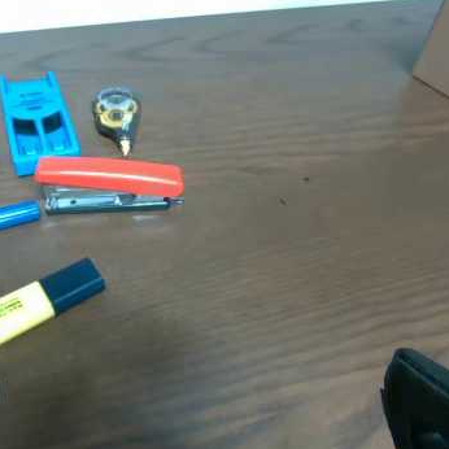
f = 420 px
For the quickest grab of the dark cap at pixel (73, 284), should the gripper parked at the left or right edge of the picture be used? left
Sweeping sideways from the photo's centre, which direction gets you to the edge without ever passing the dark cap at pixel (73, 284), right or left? right
